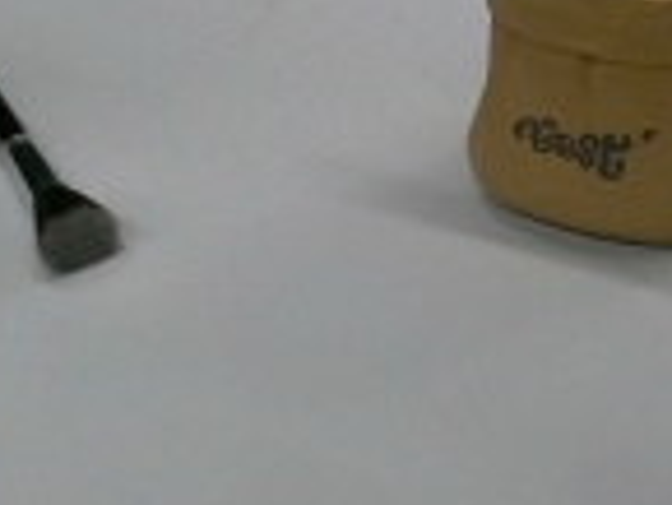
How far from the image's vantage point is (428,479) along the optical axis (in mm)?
229

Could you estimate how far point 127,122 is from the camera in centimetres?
37.8

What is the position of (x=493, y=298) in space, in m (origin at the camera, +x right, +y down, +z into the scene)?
(0.043, 0.013, 0.277)

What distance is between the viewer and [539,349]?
0.849 feet

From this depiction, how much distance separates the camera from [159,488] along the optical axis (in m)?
0.236

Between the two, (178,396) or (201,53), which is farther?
(201,53)

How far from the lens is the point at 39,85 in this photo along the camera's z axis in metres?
0.409

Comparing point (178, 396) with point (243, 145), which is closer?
point (178, 396)

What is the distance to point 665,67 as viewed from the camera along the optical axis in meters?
0.249

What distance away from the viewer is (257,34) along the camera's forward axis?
42.5cm

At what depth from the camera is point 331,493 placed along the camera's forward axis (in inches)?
9.01

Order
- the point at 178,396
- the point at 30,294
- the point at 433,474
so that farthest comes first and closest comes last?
the point at 30,294, the point at 178,396, the point at 433,474

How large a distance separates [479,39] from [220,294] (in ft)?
0.554

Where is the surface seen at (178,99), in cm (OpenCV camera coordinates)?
(-6.0, -5.8, 38.6)

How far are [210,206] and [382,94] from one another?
0.276 feet

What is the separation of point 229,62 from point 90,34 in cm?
7.7

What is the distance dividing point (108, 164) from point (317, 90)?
8.3 cm
